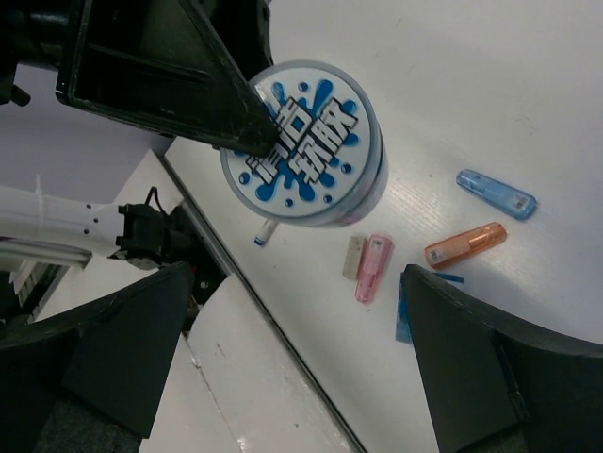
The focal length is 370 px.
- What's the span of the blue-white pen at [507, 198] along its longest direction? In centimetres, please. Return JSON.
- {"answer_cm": 9}
